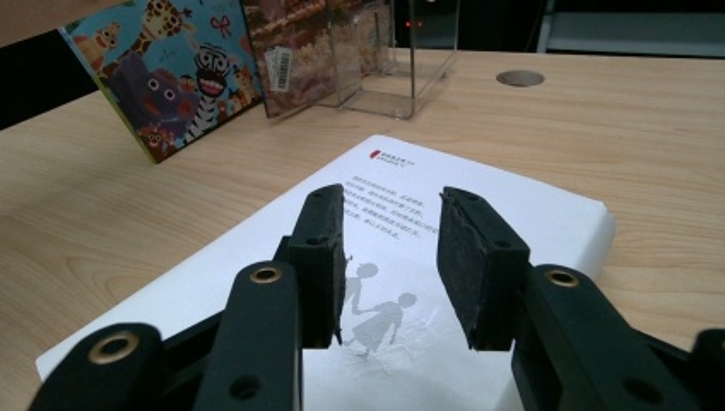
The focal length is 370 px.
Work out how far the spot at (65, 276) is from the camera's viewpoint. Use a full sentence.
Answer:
Looking through the camera, the spot at (65, 276) is about 23.5 cm away.
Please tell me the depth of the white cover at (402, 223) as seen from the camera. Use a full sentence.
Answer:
The distance from the camera to the white cover at (402, 223) is 18.2 cm.
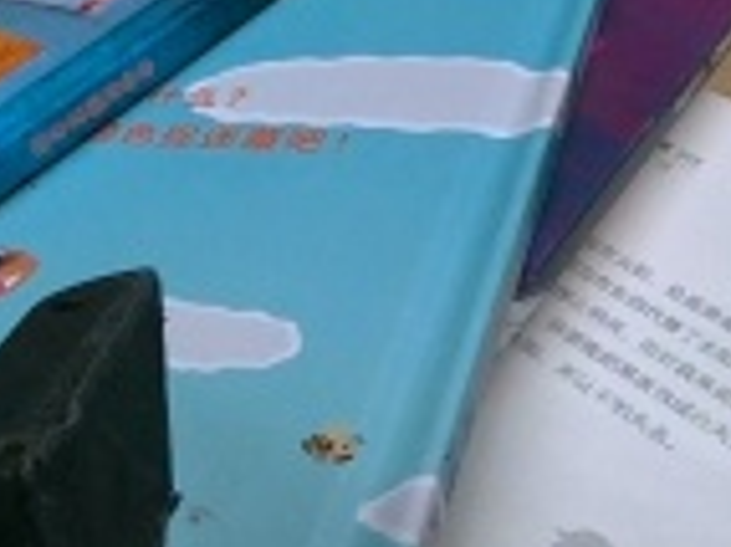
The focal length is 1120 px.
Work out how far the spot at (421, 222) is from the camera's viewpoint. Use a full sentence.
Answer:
Looking through the camera, the spot at (421, 222) is about 17.6 cm away.
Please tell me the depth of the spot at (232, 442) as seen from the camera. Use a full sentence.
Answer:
The distance from the camera to the spot at (232, 442) is 14.2 cm.
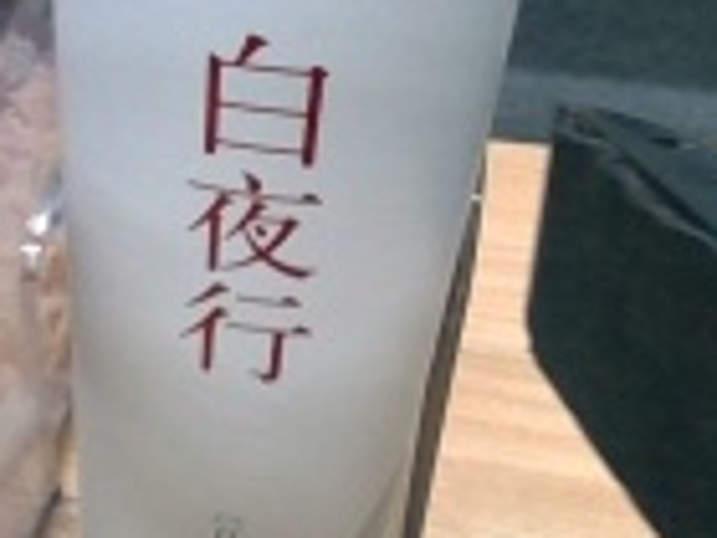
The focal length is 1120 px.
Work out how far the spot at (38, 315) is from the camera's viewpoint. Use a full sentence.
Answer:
Looking through the camera, the spot at (38, 315) is about 21.5 cm away.
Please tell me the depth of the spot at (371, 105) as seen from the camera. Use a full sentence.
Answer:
The distance from the camera to the spot at (371, 105) is 9.7 cm.
